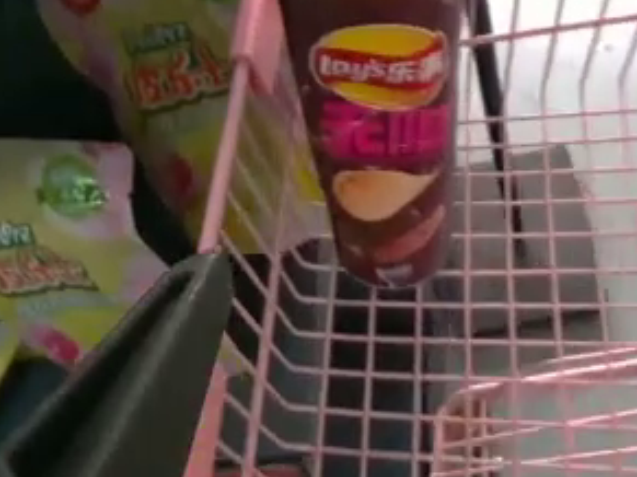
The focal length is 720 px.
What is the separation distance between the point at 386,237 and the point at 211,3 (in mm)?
195

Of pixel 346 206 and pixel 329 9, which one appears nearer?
pixel 329 9

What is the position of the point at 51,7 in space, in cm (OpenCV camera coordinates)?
(-16.1, -14.2, 49.9)

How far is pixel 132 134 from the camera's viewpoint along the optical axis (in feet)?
1.78

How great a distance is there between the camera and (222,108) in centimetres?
50.4

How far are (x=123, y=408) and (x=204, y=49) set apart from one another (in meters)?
0.42

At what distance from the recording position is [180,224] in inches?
23.20

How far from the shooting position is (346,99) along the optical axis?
297mm

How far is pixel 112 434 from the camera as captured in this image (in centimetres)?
8.5

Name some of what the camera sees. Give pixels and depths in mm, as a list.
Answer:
- can (381,123): 304 mm

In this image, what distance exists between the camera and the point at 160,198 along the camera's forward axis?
586 mm

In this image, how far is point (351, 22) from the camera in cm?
26.0

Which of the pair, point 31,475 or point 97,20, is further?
point 97,20

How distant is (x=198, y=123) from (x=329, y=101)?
226 mm

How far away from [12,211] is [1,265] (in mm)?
47

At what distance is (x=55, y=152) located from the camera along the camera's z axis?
0.40m

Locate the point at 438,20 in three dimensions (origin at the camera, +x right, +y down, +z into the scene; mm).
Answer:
(44, -78, 263)

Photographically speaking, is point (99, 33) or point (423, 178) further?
point (99, 33)
